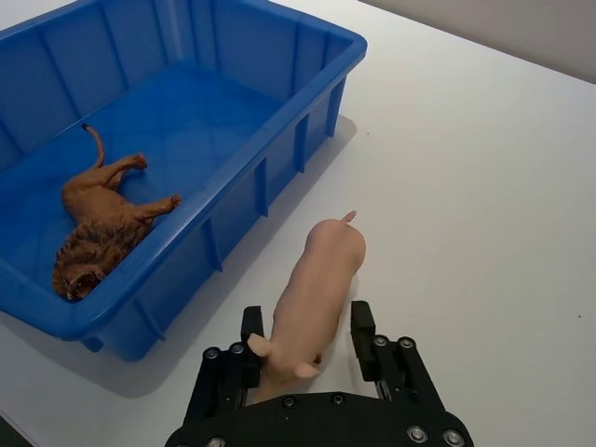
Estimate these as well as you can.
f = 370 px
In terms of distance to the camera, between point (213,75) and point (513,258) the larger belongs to point (213,75).
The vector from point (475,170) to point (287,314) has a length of eight inches.
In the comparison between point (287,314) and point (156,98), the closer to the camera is point (287,314).
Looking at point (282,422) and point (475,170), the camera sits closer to point (282,422).
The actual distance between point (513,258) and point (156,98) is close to eleven inches.
